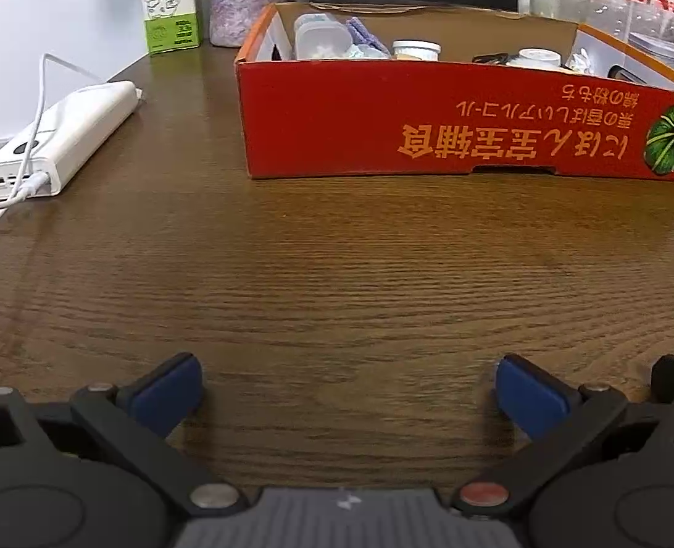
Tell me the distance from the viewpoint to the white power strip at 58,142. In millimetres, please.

254 mm

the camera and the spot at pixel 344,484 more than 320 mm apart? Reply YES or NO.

NO

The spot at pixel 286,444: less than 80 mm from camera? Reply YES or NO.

NO

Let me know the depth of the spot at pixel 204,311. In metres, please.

0.182 m

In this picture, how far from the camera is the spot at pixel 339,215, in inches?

9.1 in

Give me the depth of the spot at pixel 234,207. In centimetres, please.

23.9 cm

